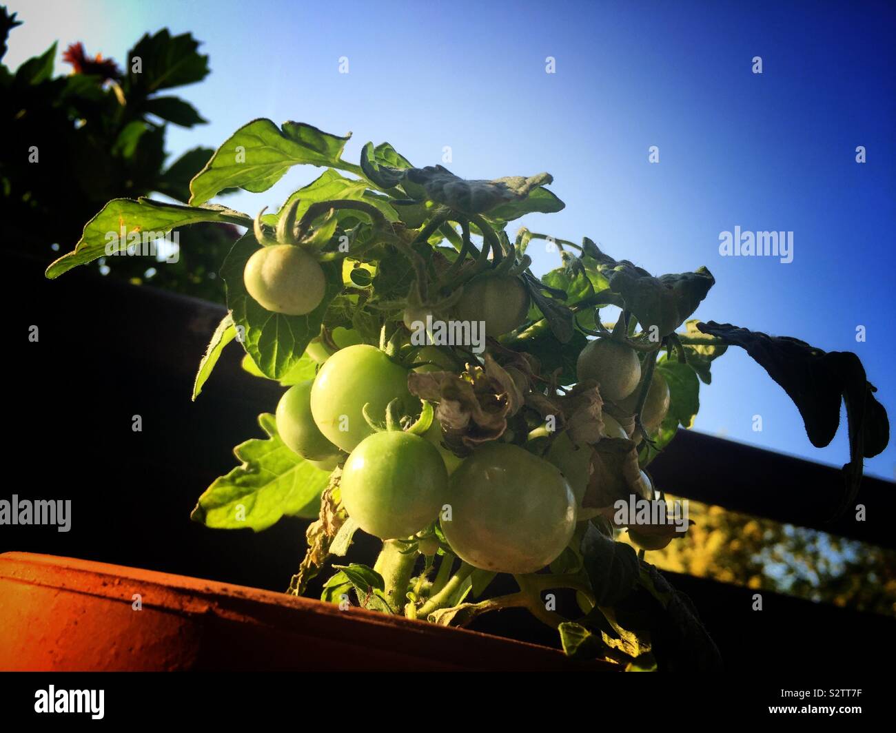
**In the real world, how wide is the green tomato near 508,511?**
3.3 centimeters.

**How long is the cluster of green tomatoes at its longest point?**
12.1 centimeters.

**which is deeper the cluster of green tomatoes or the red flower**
The red flower.

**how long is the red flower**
5.1 centimeters.

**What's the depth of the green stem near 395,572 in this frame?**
27.1 centimeters.

